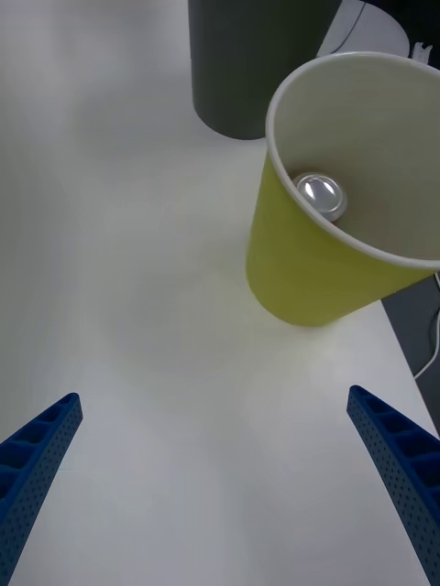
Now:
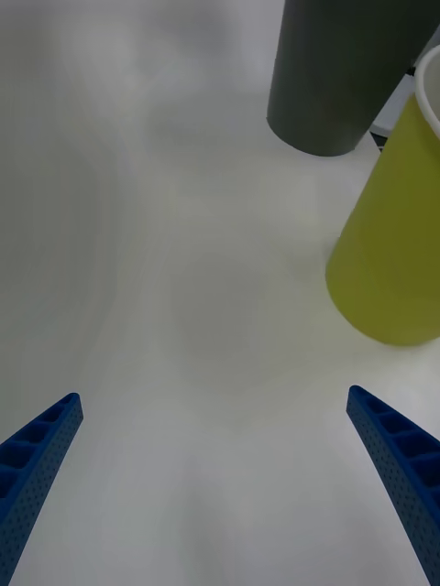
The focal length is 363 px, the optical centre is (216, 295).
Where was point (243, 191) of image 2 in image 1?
[167, 186]
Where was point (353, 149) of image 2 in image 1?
hidden
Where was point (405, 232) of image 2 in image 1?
[281, 244]
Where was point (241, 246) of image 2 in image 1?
[165, 245]
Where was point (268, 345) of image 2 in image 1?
[190, 339]
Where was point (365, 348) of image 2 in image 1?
[280, 332]
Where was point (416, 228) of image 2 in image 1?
[287, 243]
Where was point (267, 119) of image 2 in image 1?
[192, 104]
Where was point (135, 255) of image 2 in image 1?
[64, 265]
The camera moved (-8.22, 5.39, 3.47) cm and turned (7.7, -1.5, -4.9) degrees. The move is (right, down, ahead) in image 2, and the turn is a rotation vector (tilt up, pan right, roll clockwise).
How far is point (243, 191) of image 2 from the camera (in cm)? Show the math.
Same point in image 1: (167, 186)
Lens distortion: small
Corrected for the turn = (167, 186) rotated by (-7.7, 1.5, 4.9) degrees = (185, 234)
Shift in x = 185 - 243 = -58 px
Pixels from centre = 185 - 216 = -31 px
Depth = (focal length · move right - pixels from centre · move ahead) / shift = (363 · (-8.22) - (-31) · 3.47) / (-58) = (-2983.86 - (-107.57)) / (-58) = -2876.29 / (-58) = 49.6 cm
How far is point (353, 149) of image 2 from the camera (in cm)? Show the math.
Same point in image 1: hidden, so can't triangulate
Depth ≈ 57.2 cm
